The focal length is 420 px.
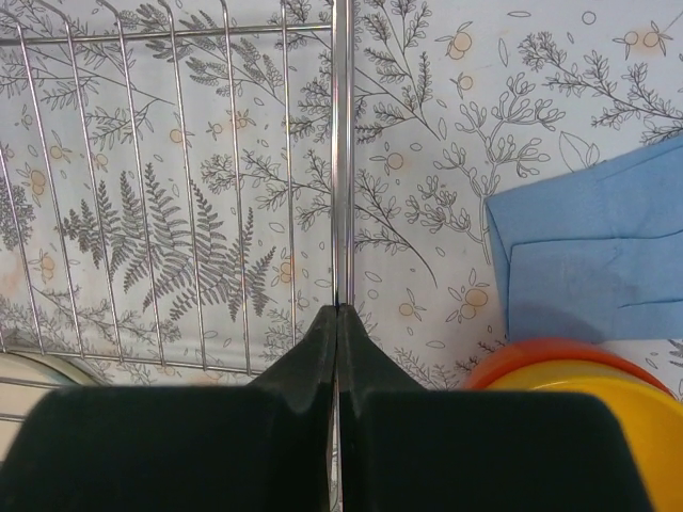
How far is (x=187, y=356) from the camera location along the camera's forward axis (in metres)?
0.296

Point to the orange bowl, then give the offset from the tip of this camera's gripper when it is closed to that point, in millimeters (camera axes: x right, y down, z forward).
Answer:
[551,351], offset (98, 23, 43)

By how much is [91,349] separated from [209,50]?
228 mm

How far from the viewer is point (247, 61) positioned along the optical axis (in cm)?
23.9

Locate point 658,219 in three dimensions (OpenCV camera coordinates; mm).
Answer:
(167, -22, 218)

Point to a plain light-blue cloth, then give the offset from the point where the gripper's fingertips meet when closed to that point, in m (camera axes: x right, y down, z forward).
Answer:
(592, 251), offset (0.139, -0.024, 0.078)

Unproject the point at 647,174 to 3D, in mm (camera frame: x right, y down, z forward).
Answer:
(158, -45, 214)

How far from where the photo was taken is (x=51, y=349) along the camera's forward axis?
315 millimetres

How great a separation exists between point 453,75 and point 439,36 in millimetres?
21

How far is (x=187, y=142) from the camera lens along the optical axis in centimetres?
25.7

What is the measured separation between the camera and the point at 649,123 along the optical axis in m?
0.212

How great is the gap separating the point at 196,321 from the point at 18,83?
7.49 inches

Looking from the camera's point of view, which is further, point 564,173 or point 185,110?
point 185,110

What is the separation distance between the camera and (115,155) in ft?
0.875

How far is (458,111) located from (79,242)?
0.858 feet

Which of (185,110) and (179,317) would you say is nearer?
(185,110)

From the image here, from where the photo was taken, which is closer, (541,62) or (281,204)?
(541,62)

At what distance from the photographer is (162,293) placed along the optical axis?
28.6cm

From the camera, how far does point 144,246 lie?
0.280 meters
